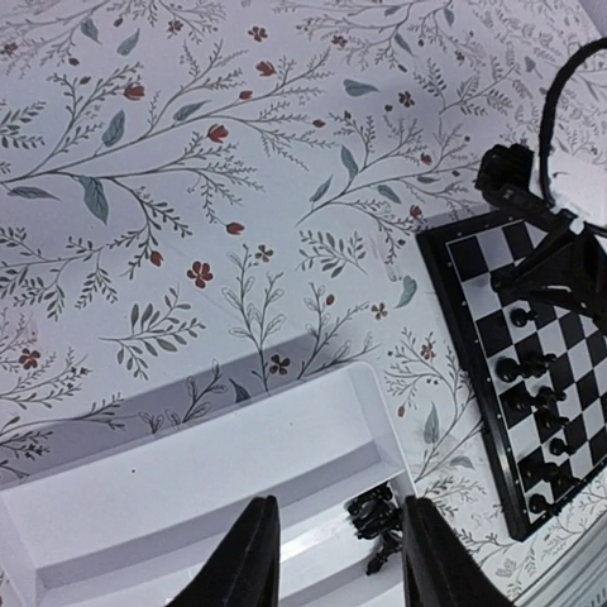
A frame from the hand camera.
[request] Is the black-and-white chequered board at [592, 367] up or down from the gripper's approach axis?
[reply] down
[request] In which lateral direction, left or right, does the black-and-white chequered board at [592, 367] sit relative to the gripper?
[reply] right
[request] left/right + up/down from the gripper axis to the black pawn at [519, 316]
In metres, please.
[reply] 0.145 metres right and 0.070 metres down
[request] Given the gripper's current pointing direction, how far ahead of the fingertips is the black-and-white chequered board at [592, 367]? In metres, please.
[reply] approx. 0.241 metres
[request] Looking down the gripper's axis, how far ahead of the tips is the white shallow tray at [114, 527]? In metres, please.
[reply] approx. 0.074 metres
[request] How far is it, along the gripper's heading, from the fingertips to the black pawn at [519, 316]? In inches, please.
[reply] approx. 9.1 inches
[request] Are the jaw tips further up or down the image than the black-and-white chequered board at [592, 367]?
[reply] down
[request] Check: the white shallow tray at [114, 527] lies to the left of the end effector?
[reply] yep
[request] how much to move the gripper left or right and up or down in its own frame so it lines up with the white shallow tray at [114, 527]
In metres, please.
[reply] 0.144 metres left and 0.141 metres down
